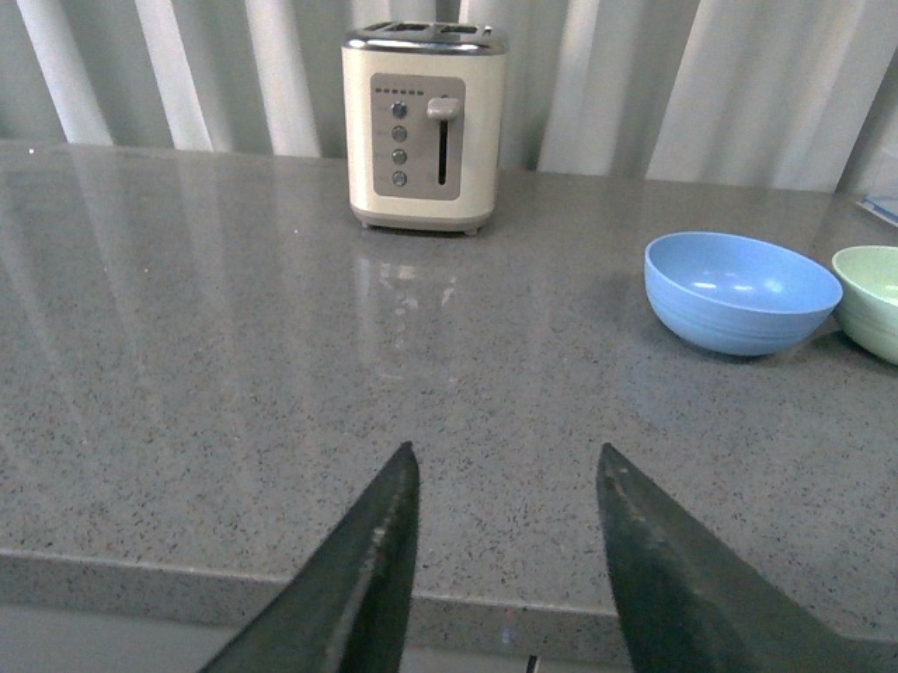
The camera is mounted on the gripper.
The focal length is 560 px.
the blue bowl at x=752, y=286 axial distance ahead of gripper ... 0.328 m.
the blue bowl side relative to gripper (left/right) ... Right.
